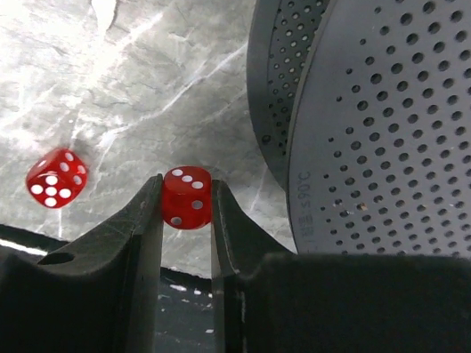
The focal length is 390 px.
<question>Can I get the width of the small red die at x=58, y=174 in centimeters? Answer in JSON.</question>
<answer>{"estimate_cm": 2.3}</answer>
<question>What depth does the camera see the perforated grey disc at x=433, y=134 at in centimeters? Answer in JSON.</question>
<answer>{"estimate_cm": 9.0}</answer>
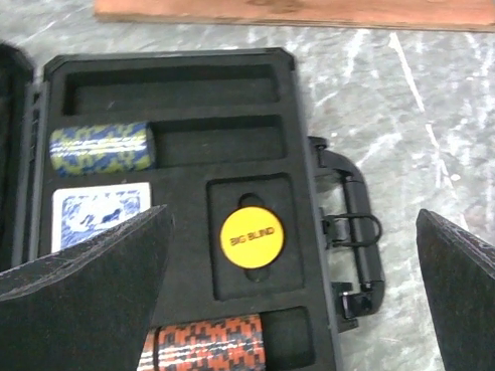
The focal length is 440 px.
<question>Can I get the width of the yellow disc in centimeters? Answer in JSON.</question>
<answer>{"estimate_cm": 4.8}</answer>
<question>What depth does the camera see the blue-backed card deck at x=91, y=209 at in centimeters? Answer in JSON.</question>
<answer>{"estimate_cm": 30.9}</answer>
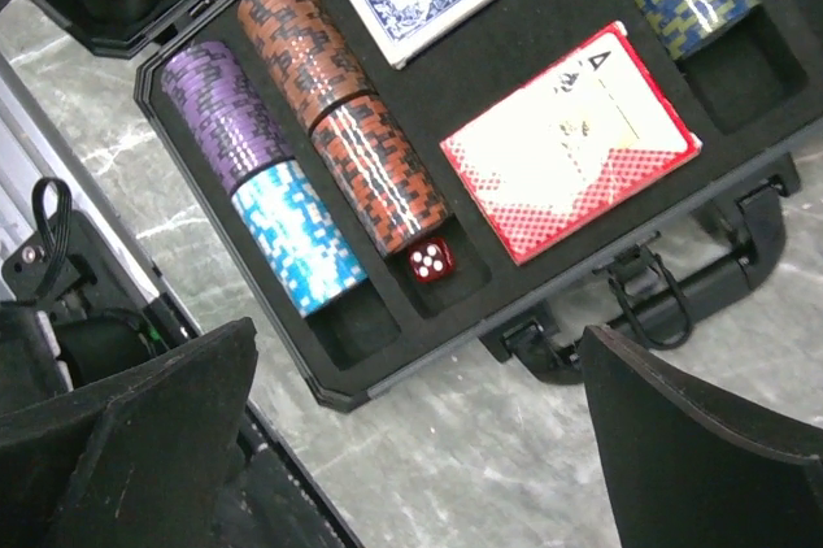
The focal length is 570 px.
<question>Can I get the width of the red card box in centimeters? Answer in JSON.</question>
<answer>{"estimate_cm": 8.9}</answer>
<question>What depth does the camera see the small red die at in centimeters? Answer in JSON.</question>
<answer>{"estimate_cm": 27.1}</answer>
